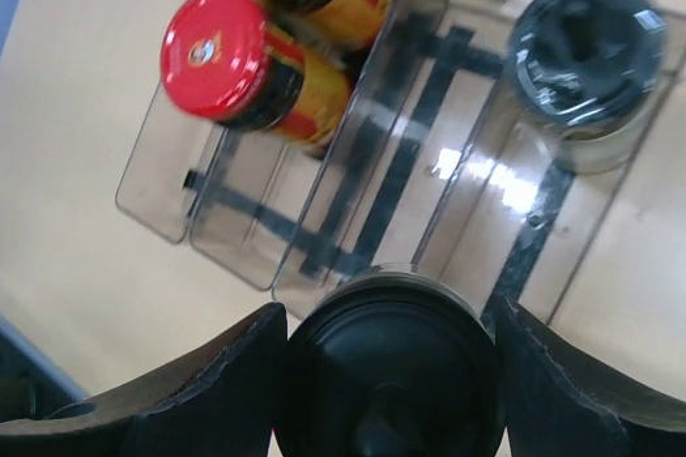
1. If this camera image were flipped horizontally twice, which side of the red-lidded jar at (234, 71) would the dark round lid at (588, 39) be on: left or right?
right
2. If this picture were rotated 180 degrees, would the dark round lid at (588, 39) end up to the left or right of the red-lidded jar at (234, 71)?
left
